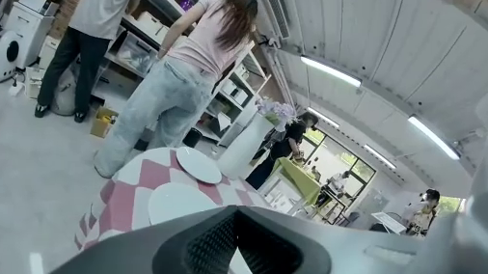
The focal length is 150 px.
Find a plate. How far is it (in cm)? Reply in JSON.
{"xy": [194, 162], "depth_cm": 40.6}
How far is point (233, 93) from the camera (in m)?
2.747
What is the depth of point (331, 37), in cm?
189.1
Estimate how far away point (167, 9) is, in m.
1.332
